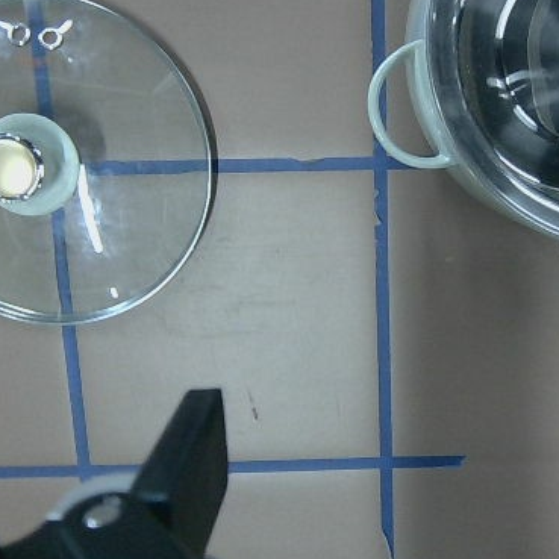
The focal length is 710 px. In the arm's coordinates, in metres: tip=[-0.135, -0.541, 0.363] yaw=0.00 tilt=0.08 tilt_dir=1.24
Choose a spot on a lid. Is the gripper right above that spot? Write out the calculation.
Lid: at (50, 140)
Where the gripper would land: (400, 217)
Gap right in the picture ≈ -0.231 m
Gap up in the picture ≈ 0.062 m
Picture right, in the arm's axes = (cos(yaw), sin(yaw)) = (cos(0.00), sin(0.00)) = (1.000, 0.000)
Picture up, in the arm's axes = (-sin(yaw), cos(yaw)) = (0.000, 1.000)
Move = gap right · picture right + gap up · picture up = -0.231 · (1.000, 0.000) + 0.062 · (0.000, 1.000) = (-0.231, 0.062) m
New position = tip + move = (-0.135, -0.541) + (-0.231, 0.062) = (-0.366, -0.479) m
Length of the move = √((-0.231)² + 0.062²) = 0.239 m
Lined up (within 0.02 m)? 0.239 ≥ 0.02, so no
